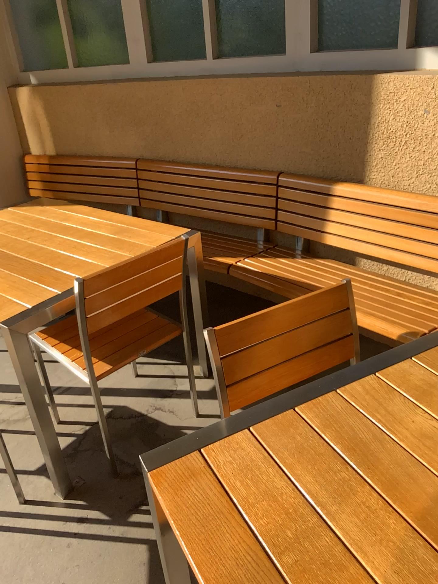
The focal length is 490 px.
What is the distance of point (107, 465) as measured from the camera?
1.92 meters

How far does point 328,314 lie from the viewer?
4.32ft

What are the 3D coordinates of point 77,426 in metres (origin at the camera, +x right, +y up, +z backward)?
(-0.62, -0.59, -2.12)

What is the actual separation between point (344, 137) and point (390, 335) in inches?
38.9

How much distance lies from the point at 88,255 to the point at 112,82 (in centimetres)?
165

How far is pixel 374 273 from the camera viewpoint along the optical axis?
90.0 inches

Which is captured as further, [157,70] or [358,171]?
[157,70]

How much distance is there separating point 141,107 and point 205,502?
8.80 ft

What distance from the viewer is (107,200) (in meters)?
3.35

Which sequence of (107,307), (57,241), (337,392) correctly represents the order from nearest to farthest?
(337,392)
(107,307)
(57,241)

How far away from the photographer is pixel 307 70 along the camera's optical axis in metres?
2.31

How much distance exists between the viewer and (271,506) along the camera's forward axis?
0.83 metres

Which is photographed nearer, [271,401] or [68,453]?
[271,401]

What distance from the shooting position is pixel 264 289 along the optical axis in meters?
2.47

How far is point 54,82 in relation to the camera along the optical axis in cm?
327

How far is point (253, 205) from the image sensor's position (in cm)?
270

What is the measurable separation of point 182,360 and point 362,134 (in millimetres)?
1410

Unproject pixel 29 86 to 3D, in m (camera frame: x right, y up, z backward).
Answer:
(-1.32, 1.41, -3.39)

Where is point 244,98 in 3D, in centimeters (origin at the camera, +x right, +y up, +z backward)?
(13, 101, -256)

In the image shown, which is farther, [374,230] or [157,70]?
[157,70]

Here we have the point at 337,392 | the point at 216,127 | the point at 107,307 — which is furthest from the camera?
the point at 216,127

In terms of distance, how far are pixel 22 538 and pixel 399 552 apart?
138 centimetres

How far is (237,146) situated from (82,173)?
126 centimetres
